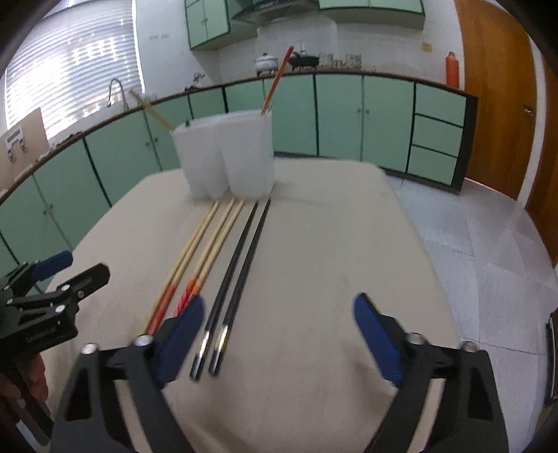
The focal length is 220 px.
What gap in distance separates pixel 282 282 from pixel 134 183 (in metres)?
1.594

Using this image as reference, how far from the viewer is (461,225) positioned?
3.115 feet

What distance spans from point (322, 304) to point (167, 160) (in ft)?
5.642

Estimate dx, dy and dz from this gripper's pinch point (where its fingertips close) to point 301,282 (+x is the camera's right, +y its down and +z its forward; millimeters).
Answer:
(19, 5, 63)

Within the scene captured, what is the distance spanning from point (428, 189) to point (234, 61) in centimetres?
254.6

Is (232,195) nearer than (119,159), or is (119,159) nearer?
(232,195)

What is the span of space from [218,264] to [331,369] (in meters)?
0.151

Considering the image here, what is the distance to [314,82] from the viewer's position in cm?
128.6

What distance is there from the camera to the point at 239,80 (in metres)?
1.557

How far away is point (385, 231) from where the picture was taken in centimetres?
23.2

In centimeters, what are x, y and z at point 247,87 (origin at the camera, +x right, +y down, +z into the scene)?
(-28.2, -135.2, 157.2)

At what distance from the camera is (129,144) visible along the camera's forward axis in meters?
1.139

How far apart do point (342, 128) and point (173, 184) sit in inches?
56.40

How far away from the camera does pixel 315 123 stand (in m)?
1.522

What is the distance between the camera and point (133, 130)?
3.665 feet

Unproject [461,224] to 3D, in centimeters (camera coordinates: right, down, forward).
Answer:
(112.3, -8.0, 95.8)

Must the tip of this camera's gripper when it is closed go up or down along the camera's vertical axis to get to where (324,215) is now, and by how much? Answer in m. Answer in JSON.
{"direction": "up", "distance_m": 0.063}

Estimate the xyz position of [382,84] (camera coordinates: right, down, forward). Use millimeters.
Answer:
(697, -1026, 1043)

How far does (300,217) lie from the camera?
270 mm

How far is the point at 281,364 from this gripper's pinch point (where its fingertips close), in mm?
55

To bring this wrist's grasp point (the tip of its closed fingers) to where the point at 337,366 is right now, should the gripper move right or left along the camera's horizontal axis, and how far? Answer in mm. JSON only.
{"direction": "right", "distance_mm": 40}

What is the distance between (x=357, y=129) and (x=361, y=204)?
4.614ft

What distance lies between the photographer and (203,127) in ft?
0.819

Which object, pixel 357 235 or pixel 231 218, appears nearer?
pixel 357 235

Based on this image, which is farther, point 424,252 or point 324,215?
point 324,215

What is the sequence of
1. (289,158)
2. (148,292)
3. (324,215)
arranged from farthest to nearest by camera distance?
(289,158), (324,215), (148,292)

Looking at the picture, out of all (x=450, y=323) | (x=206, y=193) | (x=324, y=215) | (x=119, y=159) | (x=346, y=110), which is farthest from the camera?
(x=346, y=110)
